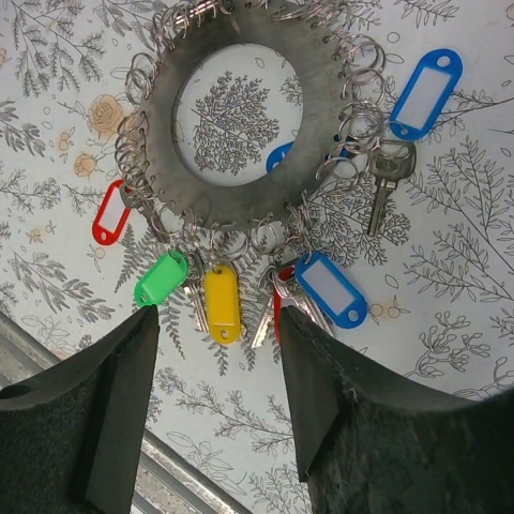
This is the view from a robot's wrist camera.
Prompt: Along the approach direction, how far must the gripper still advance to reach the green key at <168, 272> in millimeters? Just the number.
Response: 89

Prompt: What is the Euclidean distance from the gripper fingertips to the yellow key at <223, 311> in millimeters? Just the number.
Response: 111

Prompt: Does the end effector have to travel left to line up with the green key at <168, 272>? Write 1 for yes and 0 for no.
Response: 1

